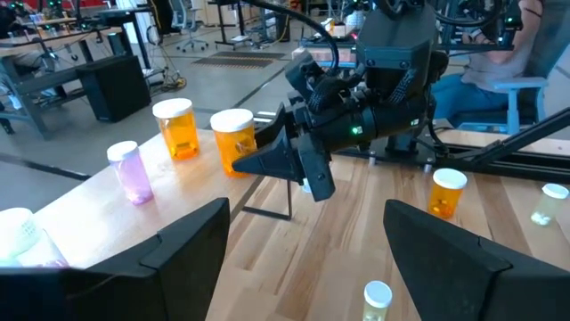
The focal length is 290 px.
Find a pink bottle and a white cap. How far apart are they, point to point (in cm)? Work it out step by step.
Pink bottle: at (123, 155), depth ≈ 26.9 cm
White cap: at (450, 178), depth ≈ 43.4 cm
Offset in the image plane ≈ 40.2 cm
Depth offset = 43.4 - 26.9 = 16.5 cm
Total distance = sqrt(offset in the image plane^2 + depth offset^2) = sqrt(40.2^2 + 16.5^2) = 43.5 cm
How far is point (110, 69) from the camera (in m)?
2.993
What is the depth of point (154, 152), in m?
0.385
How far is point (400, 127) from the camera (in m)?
0.272
